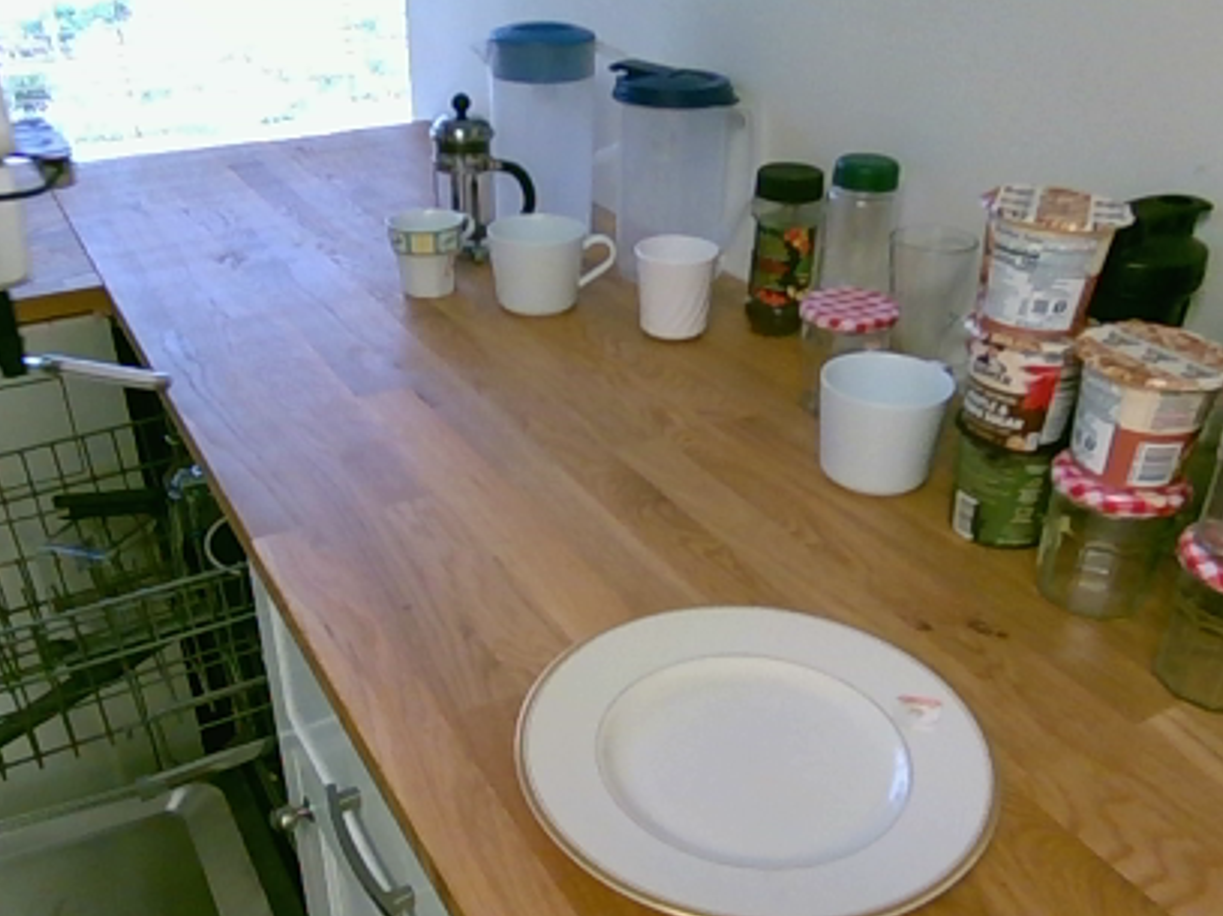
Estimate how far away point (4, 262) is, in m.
0.735
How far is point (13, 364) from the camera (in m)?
0.859
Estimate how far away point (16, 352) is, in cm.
85.4
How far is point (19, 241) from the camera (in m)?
0.734
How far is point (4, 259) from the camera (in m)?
0.734
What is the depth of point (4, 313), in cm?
83.0
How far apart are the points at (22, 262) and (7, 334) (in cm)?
12.0
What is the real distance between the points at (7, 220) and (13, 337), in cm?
14.1
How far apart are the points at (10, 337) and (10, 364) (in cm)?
2.3
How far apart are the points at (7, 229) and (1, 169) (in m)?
0.036
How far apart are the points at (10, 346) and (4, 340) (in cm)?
0.7
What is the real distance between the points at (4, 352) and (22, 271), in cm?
12.7
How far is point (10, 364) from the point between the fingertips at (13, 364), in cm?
1.1
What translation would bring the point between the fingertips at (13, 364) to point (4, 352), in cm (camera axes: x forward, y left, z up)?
-1.9, -0.3, 0.6
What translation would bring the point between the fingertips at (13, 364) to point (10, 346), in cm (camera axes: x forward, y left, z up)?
-2.0, -0.7, 1.0
